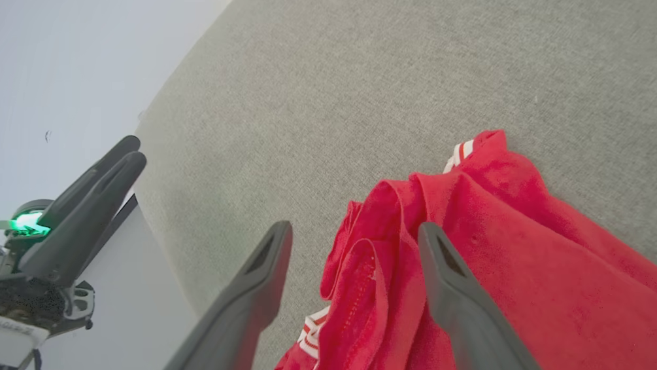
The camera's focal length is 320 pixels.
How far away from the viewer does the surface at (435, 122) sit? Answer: 22.0 centimeters
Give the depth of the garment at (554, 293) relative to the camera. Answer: 13.0 centimeters
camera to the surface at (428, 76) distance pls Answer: 23.7 centimeters
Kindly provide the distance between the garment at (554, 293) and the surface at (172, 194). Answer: 36.9 centimeters
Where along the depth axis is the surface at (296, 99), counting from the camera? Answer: 30.8 centimeters
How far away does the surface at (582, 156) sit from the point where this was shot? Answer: 16.3 centimeters
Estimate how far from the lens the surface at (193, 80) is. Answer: 44.7 centimeters
